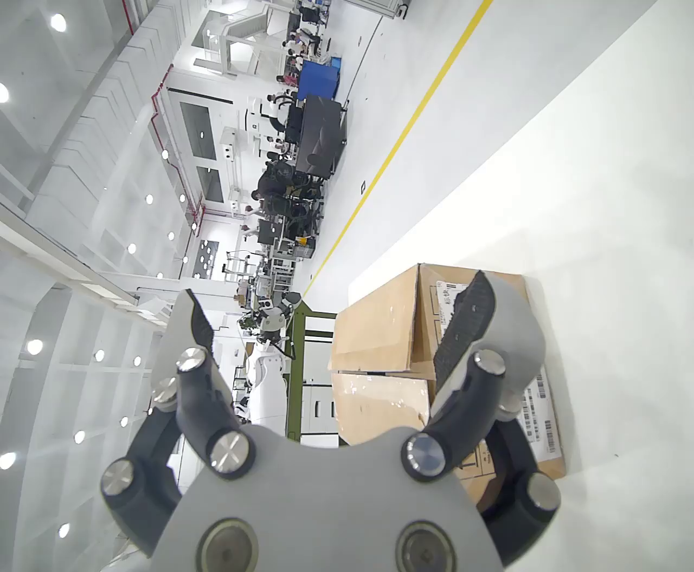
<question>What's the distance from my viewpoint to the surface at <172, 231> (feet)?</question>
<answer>21.0</answer>
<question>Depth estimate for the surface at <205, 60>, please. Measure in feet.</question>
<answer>16.5</answer>
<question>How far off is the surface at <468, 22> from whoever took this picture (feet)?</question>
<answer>4.5</answer>
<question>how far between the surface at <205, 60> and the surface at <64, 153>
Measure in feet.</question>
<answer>11.3</answer>
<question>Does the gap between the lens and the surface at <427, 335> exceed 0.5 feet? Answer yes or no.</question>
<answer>Yes.</answer>
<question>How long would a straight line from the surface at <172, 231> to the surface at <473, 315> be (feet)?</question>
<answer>25.3</answer>
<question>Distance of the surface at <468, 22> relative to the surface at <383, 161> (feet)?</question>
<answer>3.5</answer>
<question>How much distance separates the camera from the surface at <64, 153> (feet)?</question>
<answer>10.8</answer>
